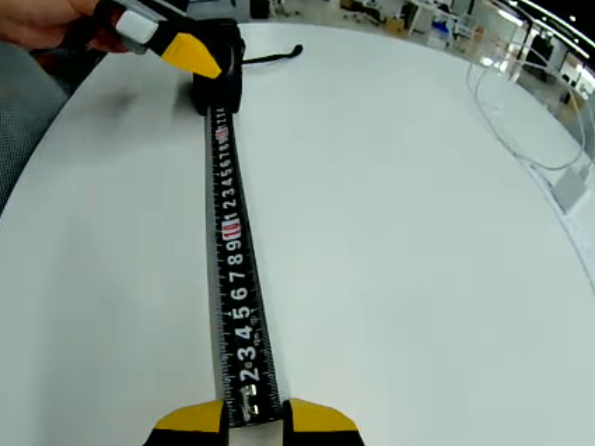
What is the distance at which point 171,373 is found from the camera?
0.12 meters

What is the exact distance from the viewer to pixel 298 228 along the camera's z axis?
0.608 feet

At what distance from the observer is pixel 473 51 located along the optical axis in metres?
3.49

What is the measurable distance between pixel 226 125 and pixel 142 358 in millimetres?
182

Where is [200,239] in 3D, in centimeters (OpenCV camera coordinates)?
(-5.7, 1.0, 17.0)

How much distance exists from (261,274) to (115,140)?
185 mm

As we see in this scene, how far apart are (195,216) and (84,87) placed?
1.003 ft

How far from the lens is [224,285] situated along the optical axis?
0.473ft

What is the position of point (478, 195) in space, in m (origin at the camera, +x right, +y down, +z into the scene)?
(0.171, -0.030, 0.242)

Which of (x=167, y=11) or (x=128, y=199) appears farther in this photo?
(x=167, y=11)

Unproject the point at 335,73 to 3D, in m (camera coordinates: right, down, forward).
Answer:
(0.054, -0.195, 0.350)

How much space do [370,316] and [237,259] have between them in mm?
80

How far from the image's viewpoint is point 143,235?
0.543 feet

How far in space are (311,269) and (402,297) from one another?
0.190 feet

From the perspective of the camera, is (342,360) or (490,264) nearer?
(342,360)

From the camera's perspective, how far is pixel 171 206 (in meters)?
0.18

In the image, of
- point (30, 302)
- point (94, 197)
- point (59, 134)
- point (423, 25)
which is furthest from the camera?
point (423, 25)

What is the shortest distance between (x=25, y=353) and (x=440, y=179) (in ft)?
1.10

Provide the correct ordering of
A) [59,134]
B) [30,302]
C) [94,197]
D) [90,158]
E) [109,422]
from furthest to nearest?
[59,134] > [90,158] > [94,197] > [30,302] > [109,422]

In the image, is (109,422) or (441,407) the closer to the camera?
(109,422)

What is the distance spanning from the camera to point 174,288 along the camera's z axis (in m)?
0.15

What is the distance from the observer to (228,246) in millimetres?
159

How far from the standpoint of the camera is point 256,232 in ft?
0.58
